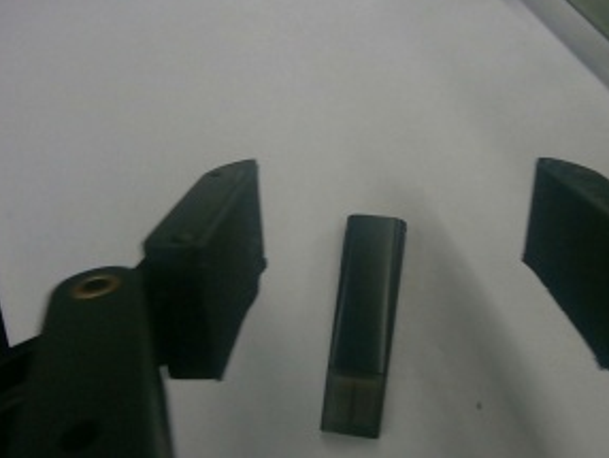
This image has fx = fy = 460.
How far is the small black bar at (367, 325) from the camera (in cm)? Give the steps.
Physical span ≈ 1.6 cm
Opposite edges: (335, 322), (392, 329)
Span in pixels = √((392 − 335)² + (329 − 322)²) = 57 px
Distance = focal length × physical span / span in pixels = 460 × 1.6 / 57 = 12.9 cm
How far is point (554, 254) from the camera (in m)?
0.092
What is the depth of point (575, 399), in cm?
12.3
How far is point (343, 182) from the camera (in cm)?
15.5
